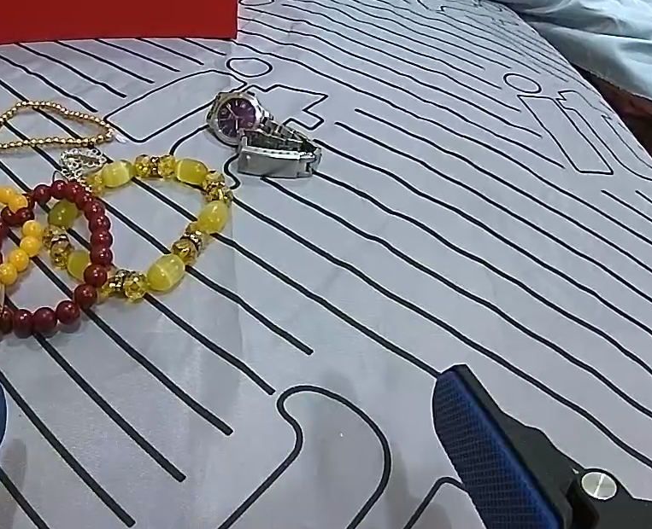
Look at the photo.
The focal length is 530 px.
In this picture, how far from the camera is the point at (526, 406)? approximately 0.159 m
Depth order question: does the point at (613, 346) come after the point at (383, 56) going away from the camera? no
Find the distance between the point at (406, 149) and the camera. approximately 0.243 m
